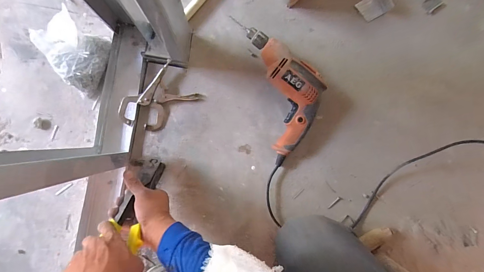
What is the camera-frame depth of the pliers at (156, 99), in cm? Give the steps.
Edges: (118, 107), (171, 61)
Real span across the view ≈ 15.5 cm
Span in pixels = √((171 - 118)² + (107 - 61)²) = 70 px
Focal length ≈ 260 px
Depth = focal length · real span / span in pixels = 260 · 15.5 / 70 = 57.6 cm
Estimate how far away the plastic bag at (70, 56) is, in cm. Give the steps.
Edges: (30, 28), (97, 95)
Real span across the view ≈ 19.6 cm
Span in pixels = √((97 - 30)² + (95 - 28)²) = 95 px
Depth = focal length · real span / span in pixels = 260 · 19.6 / 95 = 53.6 cm
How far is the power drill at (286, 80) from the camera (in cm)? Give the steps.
Edges: (230, 15), (278, 167)
Real span across the view ≈ 35.5 cm
Span in pixels = √((278 - 230)² + (167 - 15)²) = 159 px
Depth = focal length · real span / span in pixels = 260 · 35.5 / 159 = 58.1 cm
